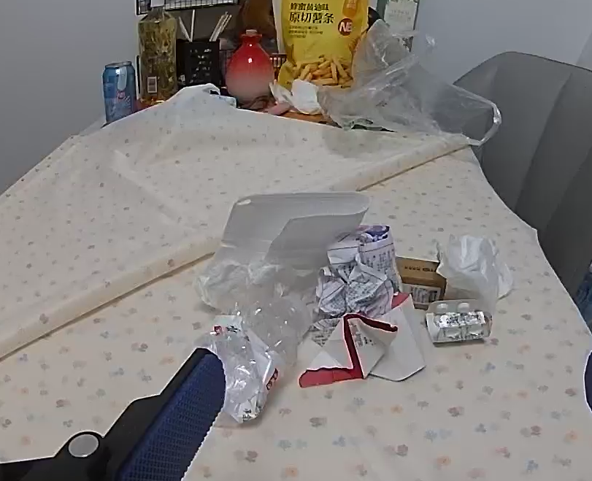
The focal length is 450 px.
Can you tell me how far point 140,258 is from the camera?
1.256 feet

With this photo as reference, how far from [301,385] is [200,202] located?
0.28 metres

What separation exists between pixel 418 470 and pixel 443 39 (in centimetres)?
109.5

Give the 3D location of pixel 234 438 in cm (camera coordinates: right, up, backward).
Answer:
(-4.2, -11.8, -25.2)

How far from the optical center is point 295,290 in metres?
0.33

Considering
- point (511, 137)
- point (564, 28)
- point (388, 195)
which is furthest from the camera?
point (564, 28)

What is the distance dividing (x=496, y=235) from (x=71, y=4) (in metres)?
1.22

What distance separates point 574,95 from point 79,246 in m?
0.88

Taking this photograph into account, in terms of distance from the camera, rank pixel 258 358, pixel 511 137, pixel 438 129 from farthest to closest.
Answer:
pixel 511 137 > pixel 438 129 > pixel 258 358

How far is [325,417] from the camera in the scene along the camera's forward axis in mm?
265

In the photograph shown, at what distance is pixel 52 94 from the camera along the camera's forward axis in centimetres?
114.9

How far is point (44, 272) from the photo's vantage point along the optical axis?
0.39m

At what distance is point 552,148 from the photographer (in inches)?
30.24

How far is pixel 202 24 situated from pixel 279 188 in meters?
0.61

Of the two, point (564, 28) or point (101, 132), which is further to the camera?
point (564, 28)

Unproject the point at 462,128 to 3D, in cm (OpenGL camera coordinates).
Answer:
(26.0, 17.9, -66.2)

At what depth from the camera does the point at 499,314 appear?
0.34m

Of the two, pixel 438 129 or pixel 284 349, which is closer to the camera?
pixel 284 349

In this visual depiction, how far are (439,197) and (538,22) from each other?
0.86 meters

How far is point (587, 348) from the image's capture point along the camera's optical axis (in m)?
0.29

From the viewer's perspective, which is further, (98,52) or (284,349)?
(98,52)

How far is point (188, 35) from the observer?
929 millimetres

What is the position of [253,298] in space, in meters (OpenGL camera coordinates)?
(-0.031, -0.041, -0.315)
